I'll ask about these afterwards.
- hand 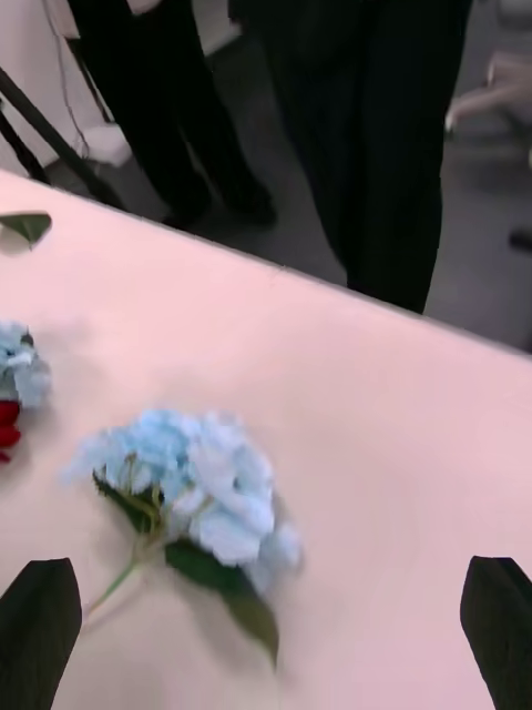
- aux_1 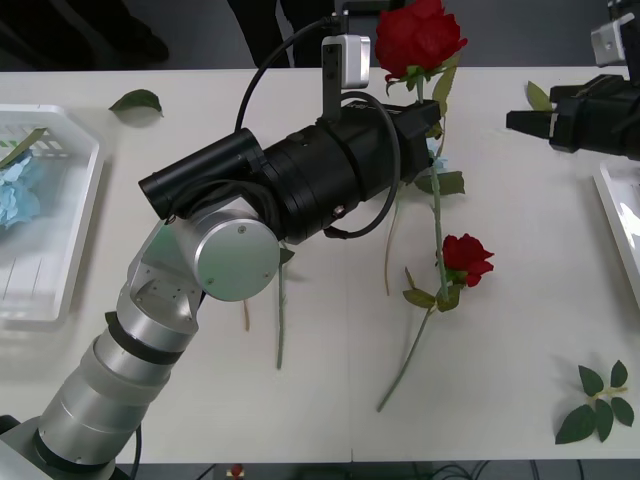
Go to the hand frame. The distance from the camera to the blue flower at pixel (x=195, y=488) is 0.288 m.
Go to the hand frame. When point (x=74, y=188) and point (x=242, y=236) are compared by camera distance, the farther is point (x=74, y=188).
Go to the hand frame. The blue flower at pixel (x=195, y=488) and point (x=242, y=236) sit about 1.506 m from each other.
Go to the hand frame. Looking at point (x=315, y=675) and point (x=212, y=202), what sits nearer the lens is point (x=315, y=675).
